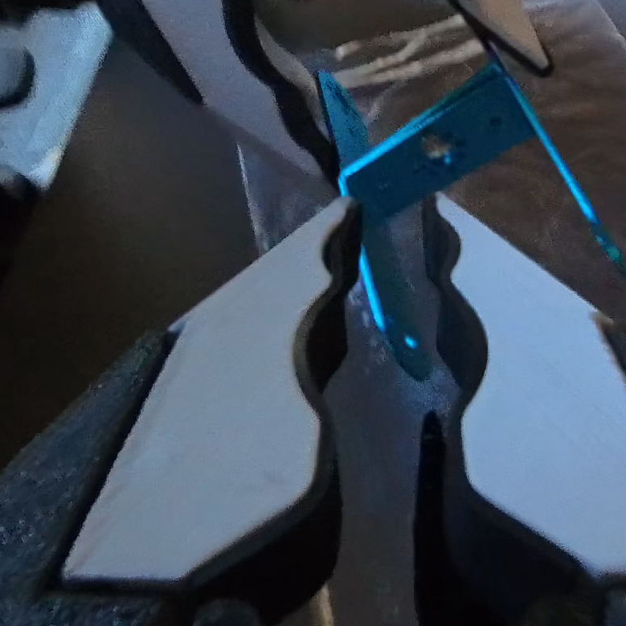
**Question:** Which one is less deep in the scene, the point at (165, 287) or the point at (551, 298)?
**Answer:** the point at (551, 298)

